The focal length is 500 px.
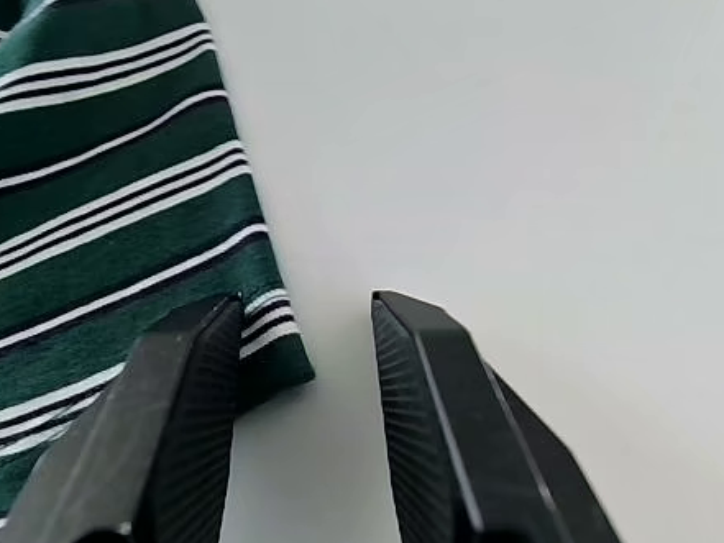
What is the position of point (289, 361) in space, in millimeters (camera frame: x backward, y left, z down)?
(-98, 14, 18)

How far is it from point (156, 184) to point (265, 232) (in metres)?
0.027

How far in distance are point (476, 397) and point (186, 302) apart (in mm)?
61

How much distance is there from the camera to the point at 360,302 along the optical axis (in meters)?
0.105

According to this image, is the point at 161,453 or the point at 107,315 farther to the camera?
the point at 107,315

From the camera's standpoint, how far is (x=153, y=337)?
70mm

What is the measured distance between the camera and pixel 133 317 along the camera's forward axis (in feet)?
0.319

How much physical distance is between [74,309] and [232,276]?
1.28 inches

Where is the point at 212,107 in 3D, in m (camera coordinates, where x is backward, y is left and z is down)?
(-0.118, 0.036, -0.040)

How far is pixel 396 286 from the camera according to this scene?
10.6 cm

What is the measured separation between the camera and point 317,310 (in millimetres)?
105

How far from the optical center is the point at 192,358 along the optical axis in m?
0.067

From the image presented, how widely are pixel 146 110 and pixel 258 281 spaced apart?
1.95 inches

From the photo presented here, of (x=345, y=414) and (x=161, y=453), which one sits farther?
(x=345, y=414)

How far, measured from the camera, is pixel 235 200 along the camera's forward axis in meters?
0.109

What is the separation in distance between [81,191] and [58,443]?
0.066 metres

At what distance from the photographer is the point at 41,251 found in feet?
0.324

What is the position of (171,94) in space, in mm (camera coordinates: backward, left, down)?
(-115, 45, -42)

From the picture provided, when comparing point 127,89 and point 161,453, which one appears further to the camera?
point 127,89

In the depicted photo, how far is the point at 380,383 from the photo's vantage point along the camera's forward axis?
9.8 centimetres

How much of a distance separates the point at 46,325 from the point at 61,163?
3.6cm
